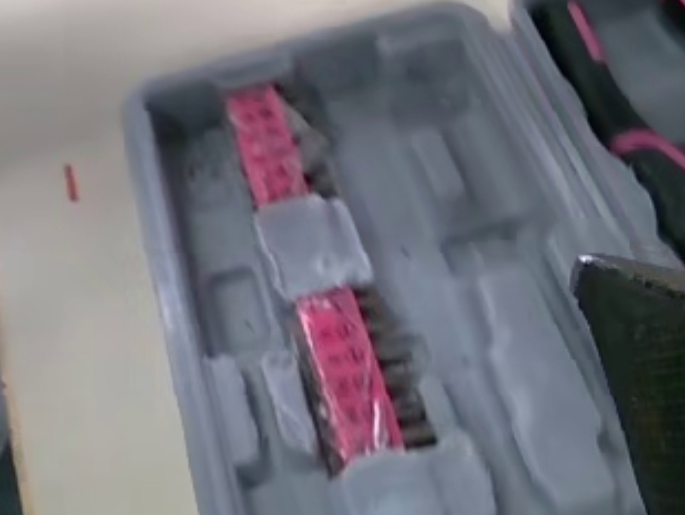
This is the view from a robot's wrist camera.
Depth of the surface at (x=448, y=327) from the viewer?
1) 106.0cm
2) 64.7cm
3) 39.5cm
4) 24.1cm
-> 4)
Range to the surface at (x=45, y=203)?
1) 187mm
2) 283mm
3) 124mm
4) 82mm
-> 2)
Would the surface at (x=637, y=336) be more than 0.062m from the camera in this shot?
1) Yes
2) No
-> 1)
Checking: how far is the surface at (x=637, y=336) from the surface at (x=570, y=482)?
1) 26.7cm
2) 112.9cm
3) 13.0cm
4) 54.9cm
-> 3)
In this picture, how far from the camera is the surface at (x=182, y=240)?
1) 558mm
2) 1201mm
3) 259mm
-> 3)
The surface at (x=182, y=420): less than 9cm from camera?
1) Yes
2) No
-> 2)
